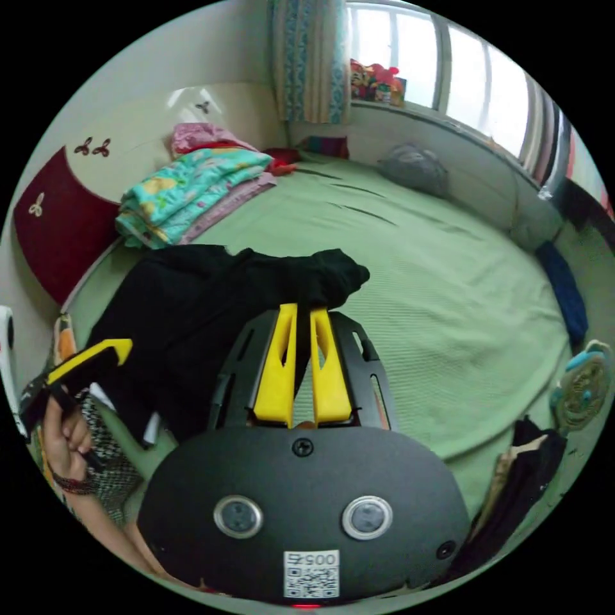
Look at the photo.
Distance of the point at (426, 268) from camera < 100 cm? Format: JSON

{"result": true}

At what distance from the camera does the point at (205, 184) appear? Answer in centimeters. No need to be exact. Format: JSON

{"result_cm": 42}

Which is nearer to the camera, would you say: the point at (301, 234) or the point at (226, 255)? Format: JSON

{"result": "point at (226, 255)"}

